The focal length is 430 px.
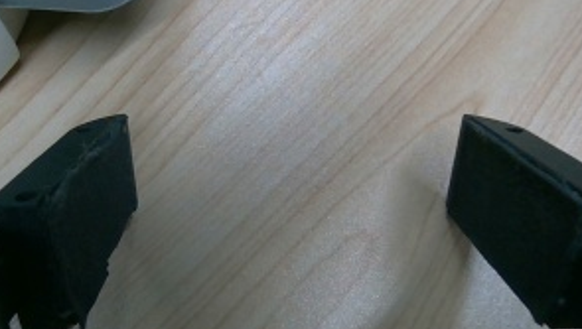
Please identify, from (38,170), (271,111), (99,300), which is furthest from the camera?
(271,111)

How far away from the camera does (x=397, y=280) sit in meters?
0.099

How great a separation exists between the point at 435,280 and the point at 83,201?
0.250ft

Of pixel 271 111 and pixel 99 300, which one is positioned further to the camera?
pixel 271 111

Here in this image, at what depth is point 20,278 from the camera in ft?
0.209

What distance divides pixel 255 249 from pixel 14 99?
7.6 cm

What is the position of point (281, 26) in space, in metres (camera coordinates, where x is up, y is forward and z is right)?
(0.041, 0.125, -0.003)

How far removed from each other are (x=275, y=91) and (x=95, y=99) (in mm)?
48

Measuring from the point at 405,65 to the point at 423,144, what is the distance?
25 mm

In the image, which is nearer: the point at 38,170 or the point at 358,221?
the point at 38,170

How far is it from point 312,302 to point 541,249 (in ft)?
0.151

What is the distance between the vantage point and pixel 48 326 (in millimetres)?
67

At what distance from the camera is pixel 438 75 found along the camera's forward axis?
0.122 m

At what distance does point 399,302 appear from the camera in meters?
0.097

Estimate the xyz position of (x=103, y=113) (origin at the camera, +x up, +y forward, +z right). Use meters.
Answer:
(0.014, 0.110, -0.050)

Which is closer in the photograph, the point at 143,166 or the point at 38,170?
the point at 38,170

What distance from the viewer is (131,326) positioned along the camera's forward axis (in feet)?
0.298

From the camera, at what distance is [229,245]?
0.099 m

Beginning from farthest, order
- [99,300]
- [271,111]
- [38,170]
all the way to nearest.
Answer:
[271,111] → [99,300] → [38,170]

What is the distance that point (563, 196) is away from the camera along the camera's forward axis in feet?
0.224

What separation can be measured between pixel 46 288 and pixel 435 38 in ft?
0.382

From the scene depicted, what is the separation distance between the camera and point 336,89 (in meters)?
0.118

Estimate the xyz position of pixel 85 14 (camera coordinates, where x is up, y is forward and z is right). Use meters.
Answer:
(0.045, 0.122, -0.061)
